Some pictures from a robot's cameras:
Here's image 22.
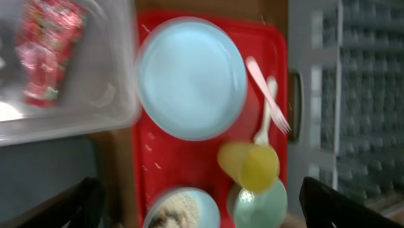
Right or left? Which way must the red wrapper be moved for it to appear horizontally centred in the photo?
Right
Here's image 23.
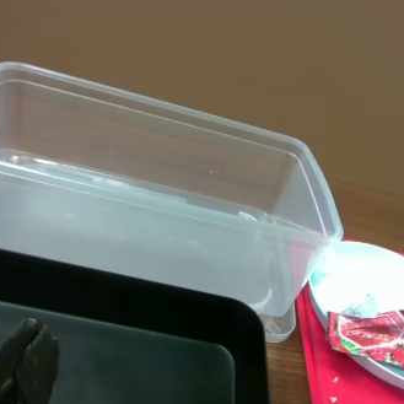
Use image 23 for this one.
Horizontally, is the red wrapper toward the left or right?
Right
